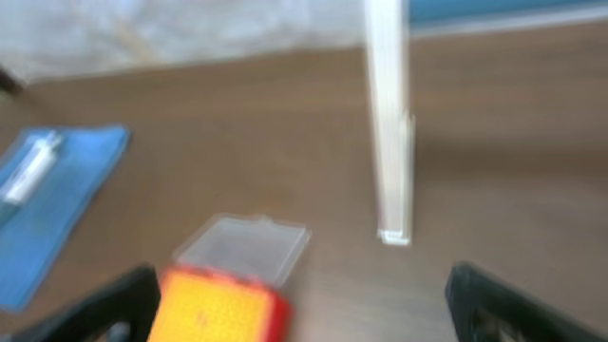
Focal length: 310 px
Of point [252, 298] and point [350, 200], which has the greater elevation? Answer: Point [252, 298].
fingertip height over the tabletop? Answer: 23.3 centimeters.
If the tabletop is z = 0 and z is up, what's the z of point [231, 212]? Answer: 0.0 centimeters.
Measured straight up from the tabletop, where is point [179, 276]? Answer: 5.8 centimeters.
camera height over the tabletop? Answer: 32.8 centimeters.
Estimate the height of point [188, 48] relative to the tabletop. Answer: 4.8 centimeters.
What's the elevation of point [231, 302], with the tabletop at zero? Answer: 6.1 centimeters.
